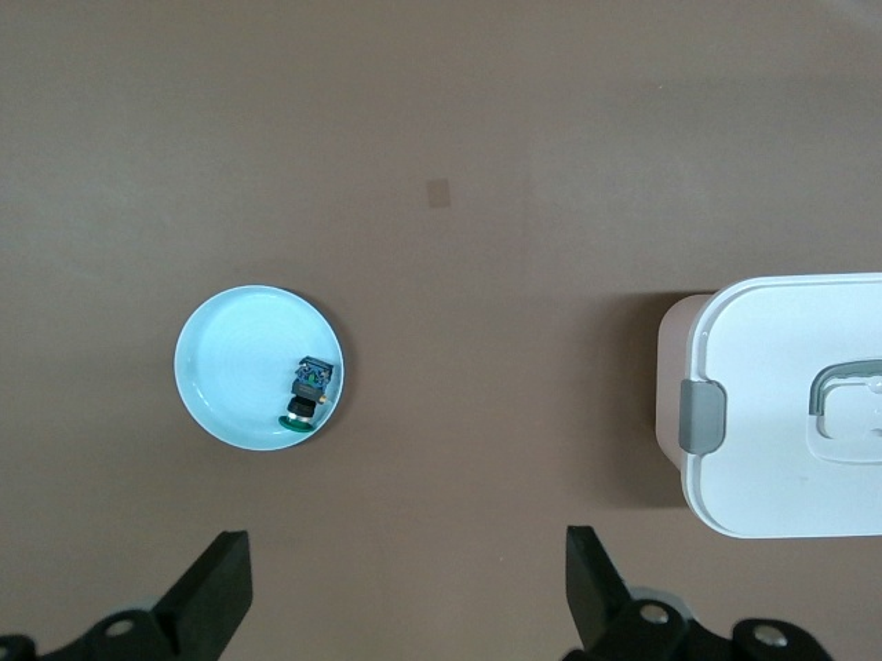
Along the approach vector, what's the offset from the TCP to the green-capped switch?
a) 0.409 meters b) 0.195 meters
a)
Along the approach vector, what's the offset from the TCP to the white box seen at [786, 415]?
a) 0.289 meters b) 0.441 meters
a)
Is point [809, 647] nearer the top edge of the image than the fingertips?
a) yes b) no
b)
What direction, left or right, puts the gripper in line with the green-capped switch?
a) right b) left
b)
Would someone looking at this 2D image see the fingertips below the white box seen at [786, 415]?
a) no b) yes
b)
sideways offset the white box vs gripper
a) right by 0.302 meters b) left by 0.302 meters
a)
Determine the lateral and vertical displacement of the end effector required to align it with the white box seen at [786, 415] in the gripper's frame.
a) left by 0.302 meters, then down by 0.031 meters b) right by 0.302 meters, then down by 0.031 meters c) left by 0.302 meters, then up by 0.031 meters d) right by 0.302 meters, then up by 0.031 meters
b)
